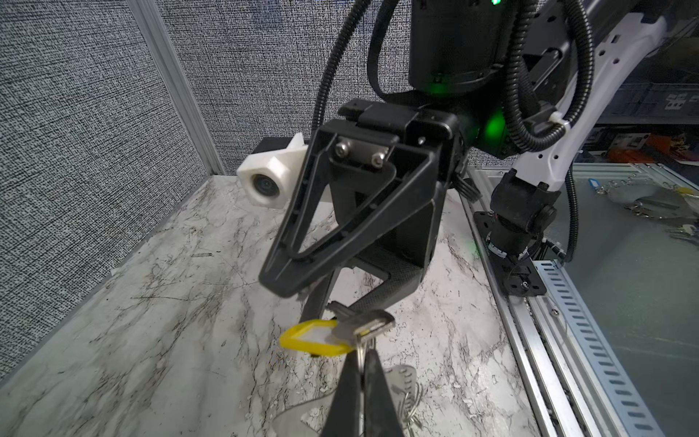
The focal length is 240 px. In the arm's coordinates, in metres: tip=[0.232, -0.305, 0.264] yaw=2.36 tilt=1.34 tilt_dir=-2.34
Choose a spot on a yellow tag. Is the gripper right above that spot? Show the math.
Yellow tag: at (309, 337)
Going straight down, the gripper lands: below the picture
Gap right in the picture ≈ -0.022 m
Gap up in the picture ≈ 0.014 m
Picture right, in the arm's axes = (cos(yaw), sin(yaw)) = (cos(2.36), sin(2.36)) = (-0.710, 0.704)
Picture up, in the arm's axes = (-sin(yaw), cos(yaw)) = (-0.704, -0.710)
Move = gap right × picture right + gap up × picture up = -0.022 × (-0.710, 0.704) + 0.014 × (-0.704, -0.710) = (0.006, -0.025) m
Goal = tip + move = (0.232, -0.305) + (0.006, -0.025) = (0.238, -0.330) m
Distance to move = √(0.006² + (-0.025)²) = 0.026 m
Lined up (within 0.02 m)? 0.026 ≥ 0.02, so no
